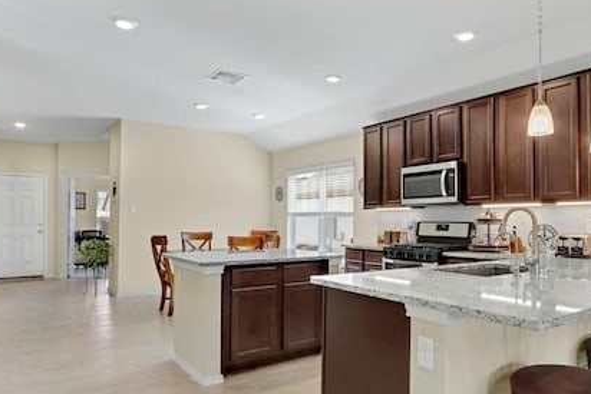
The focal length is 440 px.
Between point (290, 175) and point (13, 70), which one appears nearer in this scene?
point (13, 70)

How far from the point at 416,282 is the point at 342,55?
2770 millimetres

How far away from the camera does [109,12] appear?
3.57 m

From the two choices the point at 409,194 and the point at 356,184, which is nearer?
the point at 409,194

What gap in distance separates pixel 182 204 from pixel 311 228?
2.17m

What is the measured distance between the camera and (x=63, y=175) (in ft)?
29.5

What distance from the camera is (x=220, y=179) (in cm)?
785

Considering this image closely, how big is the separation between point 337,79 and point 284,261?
2253 millimetres

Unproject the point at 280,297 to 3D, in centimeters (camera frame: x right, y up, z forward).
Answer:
(-11, -83, 362)

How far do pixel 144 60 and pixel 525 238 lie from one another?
4.21 meters

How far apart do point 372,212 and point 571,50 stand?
3.18 metres

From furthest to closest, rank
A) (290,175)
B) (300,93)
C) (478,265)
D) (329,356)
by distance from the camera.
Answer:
(290,175), (300,93), (478,265), (329,356)

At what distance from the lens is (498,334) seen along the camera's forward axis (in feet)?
5.84

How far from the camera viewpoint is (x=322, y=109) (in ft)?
19.8

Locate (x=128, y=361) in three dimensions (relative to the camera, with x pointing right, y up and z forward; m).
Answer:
(-1.38, -1.38, 3.72)

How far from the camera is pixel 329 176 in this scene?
7.00 metres

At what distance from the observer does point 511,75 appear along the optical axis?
152 inches

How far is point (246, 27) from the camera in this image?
3.68m

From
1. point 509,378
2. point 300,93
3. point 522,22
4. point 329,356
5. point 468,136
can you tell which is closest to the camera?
point 509,378

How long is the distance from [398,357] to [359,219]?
4490mm

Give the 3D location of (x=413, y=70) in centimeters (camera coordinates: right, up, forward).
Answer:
(121, 127, 446)

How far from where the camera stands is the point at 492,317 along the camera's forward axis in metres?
1.36

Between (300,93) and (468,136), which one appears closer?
(468,136)
